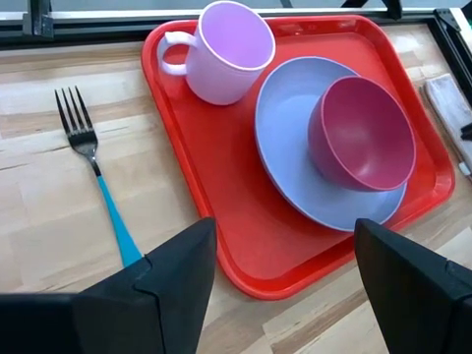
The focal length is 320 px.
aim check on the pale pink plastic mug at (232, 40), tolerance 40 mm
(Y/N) N.
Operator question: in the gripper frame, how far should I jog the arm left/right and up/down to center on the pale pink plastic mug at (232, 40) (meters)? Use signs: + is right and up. [-0.046, 0.082]
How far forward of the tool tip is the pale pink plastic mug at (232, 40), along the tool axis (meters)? 0.317
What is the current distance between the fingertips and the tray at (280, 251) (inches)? 11.2
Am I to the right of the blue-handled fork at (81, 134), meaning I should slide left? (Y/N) Y.
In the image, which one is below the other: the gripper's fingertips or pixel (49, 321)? Pixel (49, 321).
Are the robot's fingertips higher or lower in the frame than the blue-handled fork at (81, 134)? Lower.
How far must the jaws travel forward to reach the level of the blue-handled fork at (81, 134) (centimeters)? 22.1
